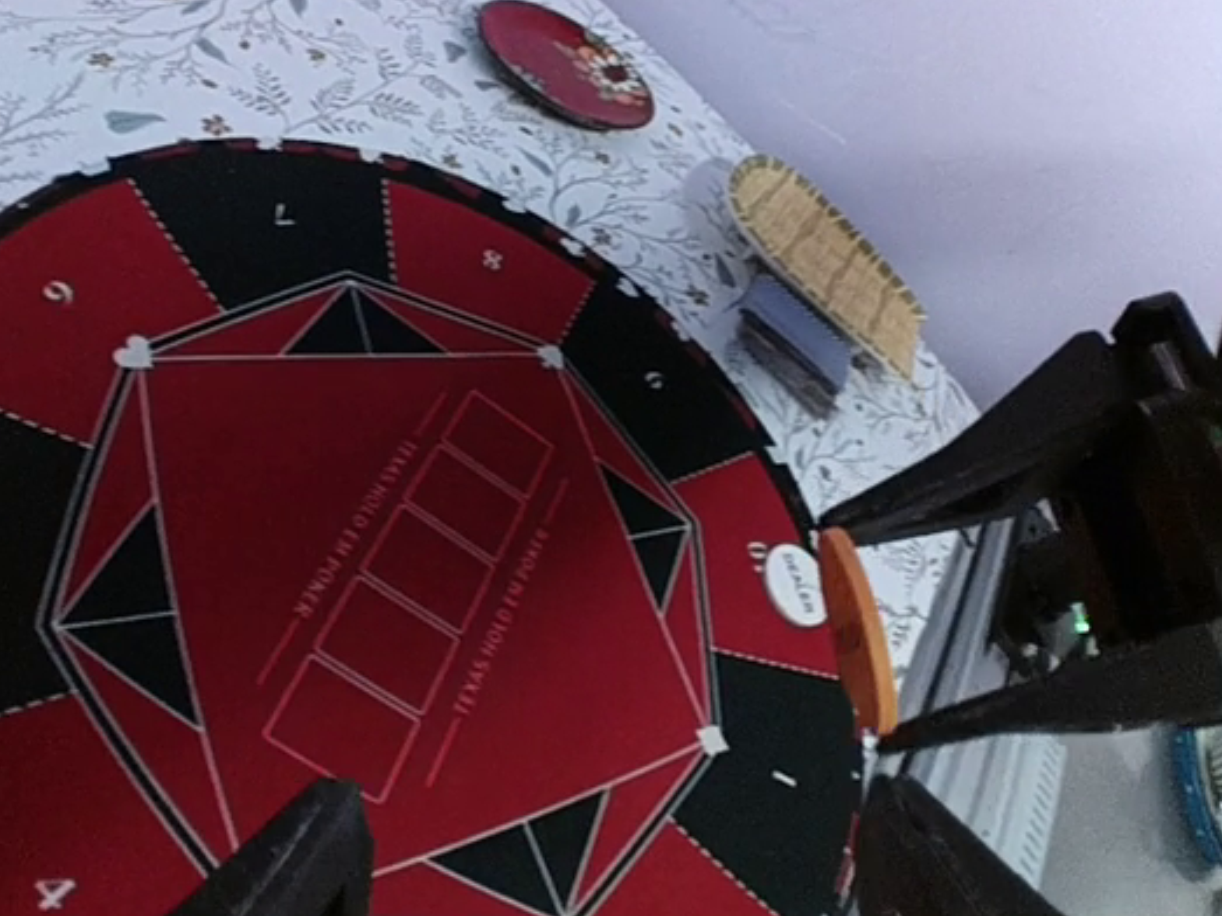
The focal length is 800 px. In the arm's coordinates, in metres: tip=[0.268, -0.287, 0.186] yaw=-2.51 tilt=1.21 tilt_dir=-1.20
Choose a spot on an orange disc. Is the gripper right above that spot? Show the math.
Orange disc: pixel (858, 636)
Where the gripper would land: (301, 881)
Error right in the picture: about 0.063 m
Error up in the picture: about 0.043 m
Picture right, in the arm's axes = (cos(yaw), sin(yaw)) = (cos(-2.51), sin(-2.51)) = (-0.807, -0.590)
Picture up, in the arm's axes = (-sin(yaw), cos(yaw)) = (0.590, -0.807)
Move = error right * picture right + error up * picture up = 0.063 * (-0.807, -0.590) + 0.043 * (0.590, -0.807) = (-0.025, -0.072) m
Goal = tip + move = (0.268, -0.287) + (-0.025, -0.072) = (0.243, -0.359) m
Distance to move = sqrt((-0.025)^2 + (-0.072)^2) = 0.076 m
Lined up (within 0.02 m)? 0.076 >= 0.02, so no
